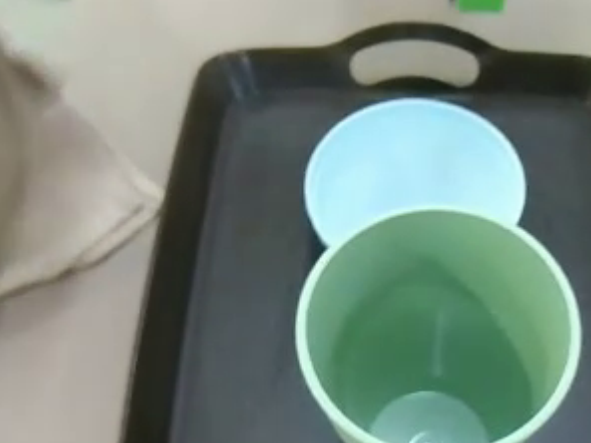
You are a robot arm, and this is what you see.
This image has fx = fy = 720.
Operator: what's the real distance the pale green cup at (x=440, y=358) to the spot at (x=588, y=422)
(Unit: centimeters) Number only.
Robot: 9.6
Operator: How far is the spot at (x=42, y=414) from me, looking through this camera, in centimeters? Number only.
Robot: 38.9
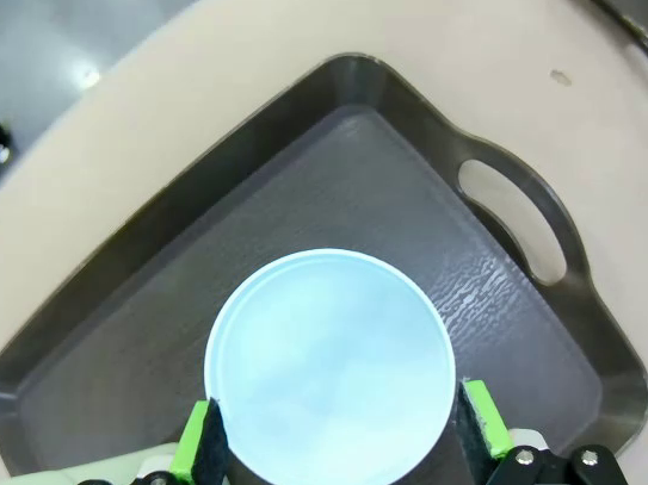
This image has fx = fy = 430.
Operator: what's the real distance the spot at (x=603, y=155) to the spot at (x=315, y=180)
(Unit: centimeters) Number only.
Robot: 18.7
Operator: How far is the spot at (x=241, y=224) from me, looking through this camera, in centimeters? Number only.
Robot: 26.0
